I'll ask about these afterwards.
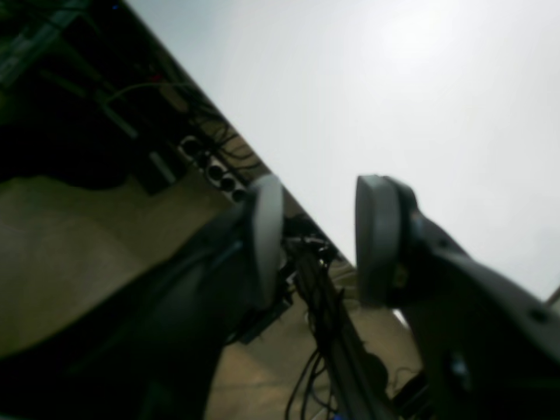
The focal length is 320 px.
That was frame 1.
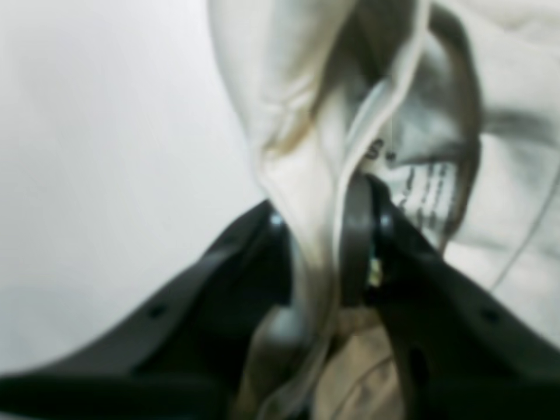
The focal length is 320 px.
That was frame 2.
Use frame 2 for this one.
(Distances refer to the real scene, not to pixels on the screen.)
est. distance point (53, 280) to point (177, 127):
7.5 centimetres
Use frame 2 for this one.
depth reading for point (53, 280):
13.0 centimetres
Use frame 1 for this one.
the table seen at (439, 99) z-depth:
16.3 centimetres
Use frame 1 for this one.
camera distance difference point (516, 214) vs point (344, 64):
2.8 centimetres
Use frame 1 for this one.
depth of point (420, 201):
17.8 centimetres
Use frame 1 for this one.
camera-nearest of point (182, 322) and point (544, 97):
point (182, 322)
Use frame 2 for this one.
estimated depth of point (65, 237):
12.5 centimetres
